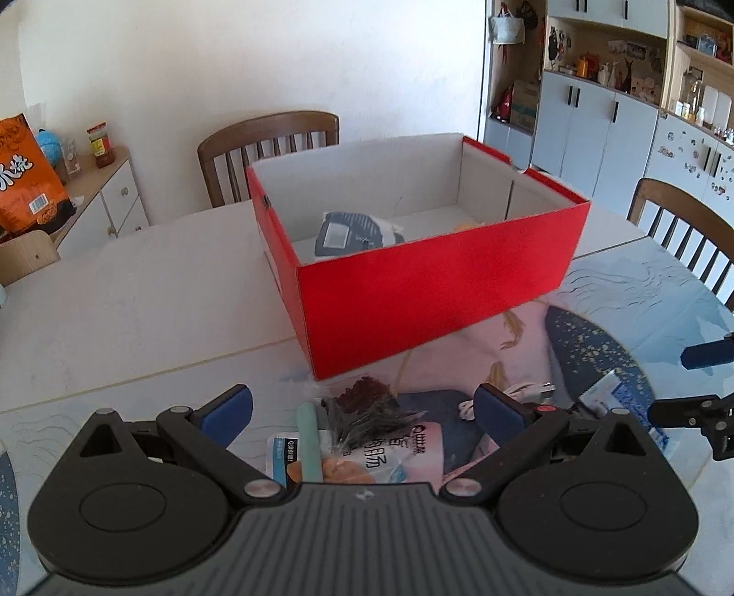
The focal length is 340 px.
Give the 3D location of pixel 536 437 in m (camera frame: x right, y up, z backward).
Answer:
(0.044, -0.033, -0.074)

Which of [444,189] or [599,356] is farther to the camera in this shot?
[444,189]

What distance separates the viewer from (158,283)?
35.7 centimetres

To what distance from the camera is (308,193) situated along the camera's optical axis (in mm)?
371

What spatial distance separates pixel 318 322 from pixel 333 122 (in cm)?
96.1

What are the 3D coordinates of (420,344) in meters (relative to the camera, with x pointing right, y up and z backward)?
(0.048, -0.032, -0.283)

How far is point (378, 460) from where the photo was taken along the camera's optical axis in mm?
189

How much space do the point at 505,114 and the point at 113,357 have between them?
3.080 metres

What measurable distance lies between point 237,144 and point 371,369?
900mm

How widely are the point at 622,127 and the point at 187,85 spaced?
2.270m

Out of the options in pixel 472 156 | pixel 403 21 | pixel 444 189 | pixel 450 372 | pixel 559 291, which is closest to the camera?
pixel 450 372

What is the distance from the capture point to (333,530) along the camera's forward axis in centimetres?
4.8

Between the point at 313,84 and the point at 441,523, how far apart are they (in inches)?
45.94

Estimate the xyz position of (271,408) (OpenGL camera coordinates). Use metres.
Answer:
(-0.068, -0.077, -0.241)

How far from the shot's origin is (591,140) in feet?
5.652

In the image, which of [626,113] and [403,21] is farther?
[626,113]

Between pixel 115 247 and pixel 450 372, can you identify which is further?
pixel 115 247

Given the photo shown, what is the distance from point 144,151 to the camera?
0.857 metres

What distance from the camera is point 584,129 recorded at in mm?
1735

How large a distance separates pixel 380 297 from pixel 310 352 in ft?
0.202

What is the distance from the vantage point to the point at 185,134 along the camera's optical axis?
0.882 m

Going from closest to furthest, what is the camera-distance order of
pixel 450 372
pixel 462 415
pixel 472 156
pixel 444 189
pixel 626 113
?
pixel 462 415 → pixel 450 372 → pixel 472 156 → pixel 444 189 → pixel 626 113

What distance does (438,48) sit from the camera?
0.950m
